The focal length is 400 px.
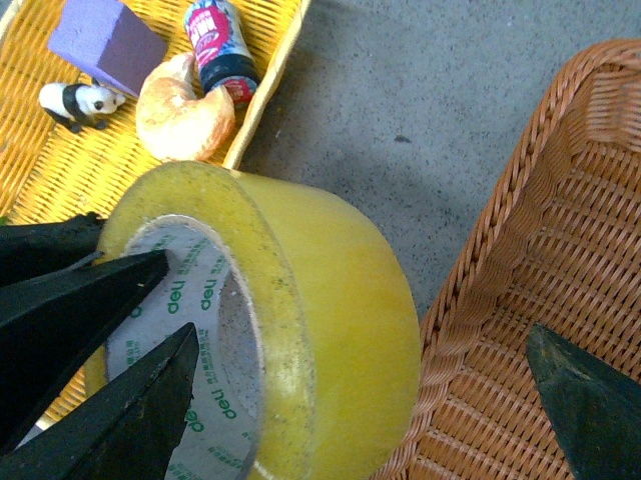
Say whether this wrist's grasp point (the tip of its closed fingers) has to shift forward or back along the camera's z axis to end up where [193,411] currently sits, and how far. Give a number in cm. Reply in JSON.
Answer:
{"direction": "forward", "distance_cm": 4.6}

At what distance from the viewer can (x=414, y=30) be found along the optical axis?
0.33 meters

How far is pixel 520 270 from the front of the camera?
26.6cm

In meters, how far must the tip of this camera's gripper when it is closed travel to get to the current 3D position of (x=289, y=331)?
0.02

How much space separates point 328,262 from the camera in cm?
9.7

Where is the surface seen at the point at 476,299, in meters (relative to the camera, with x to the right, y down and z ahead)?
(0.094, 0.033, 0.241)

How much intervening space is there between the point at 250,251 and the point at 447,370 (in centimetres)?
20.4

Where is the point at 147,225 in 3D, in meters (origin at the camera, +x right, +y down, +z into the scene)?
(-0.054, -0.006, 0.124)

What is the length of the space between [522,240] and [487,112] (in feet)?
0.35

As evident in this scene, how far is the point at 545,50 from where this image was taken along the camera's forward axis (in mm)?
295

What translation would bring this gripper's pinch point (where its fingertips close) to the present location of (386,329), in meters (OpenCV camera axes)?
(0.009, -0.001, 0.001)

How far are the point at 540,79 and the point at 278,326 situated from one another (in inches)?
11.89

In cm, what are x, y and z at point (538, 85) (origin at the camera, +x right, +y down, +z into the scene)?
(16.1, -11.8, 29.2)

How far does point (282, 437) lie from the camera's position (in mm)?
86

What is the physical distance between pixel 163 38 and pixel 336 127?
206 mm

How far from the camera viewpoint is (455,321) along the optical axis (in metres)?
0.23

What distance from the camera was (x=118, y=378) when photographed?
82mm

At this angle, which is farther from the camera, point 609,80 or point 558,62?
point 558,62

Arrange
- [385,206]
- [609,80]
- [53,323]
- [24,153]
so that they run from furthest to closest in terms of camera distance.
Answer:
[24,153] → [385,206] → [609,80] → [53,323]

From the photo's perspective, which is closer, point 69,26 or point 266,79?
point 266,79

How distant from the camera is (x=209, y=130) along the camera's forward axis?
30.7 centimetres

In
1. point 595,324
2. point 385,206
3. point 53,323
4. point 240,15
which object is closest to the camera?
point 53,323

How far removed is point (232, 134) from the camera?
0.33 meters

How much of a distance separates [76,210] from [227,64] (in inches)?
8.71

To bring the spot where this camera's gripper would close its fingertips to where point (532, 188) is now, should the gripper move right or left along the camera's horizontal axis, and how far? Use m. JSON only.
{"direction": "right", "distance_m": 0.117}

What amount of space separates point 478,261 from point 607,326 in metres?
0.10

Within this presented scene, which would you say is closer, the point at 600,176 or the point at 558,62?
the point at 600,176
